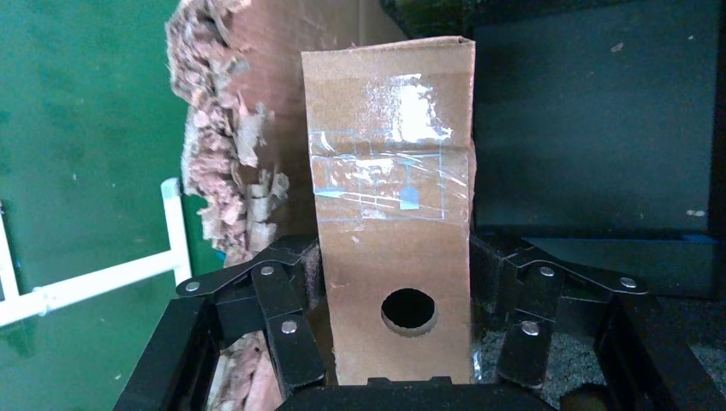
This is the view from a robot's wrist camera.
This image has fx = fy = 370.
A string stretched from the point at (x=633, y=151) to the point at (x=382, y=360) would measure 8.5 inches.
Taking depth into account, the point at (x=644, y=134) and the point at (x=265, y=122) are 9.6 inches apart.
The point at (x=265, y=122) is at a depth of 4.1 inches.
